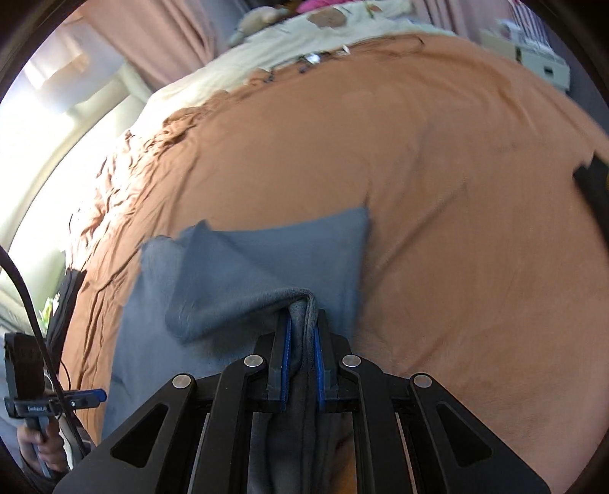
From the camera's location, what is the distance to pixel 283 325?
0.329 ft

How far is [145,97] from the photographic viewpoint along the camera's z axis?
1.18m

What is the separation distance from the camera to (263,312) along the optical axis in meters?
0.12

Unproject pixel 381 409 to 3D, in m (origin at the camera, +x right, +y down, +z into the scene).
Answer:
(0.022, 0.044, 0.056)

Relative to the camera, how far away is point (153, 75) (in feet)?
3.48

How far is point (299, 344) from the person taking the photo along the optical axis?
3.90 inches

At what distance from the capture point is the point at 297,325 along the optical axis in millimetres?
104

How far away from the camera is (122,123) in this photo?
3.517ft

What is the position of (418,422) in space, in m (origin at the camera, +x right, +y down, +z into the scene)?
(0.034, 0.049, 0.052)

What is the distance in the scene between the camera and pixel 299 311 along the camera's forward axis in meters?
0.11

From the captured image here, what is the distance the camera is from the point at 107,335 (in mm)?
270
